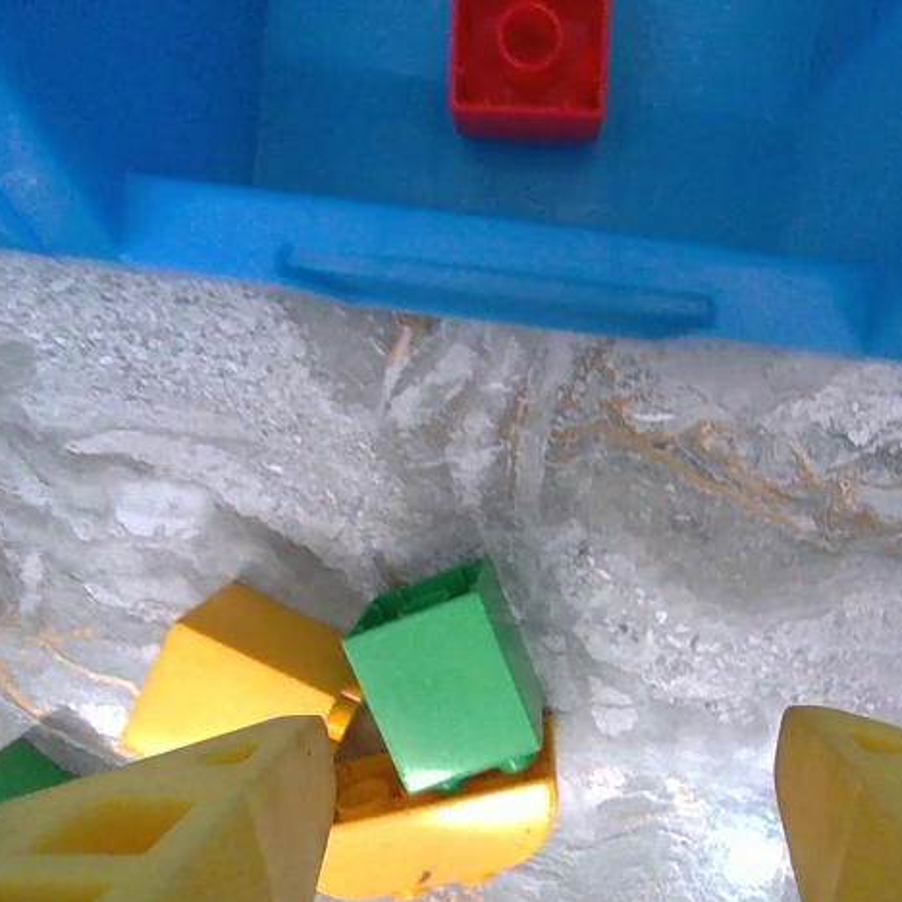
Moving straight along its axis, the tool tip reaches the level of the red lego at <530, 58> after 0.11 m.
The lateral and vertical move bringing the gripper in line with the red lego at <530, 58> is 0.00 m left and 0.08 m up.
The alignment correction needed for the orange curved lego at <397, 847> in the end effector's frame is 0.03 m left and 0.08 m down.
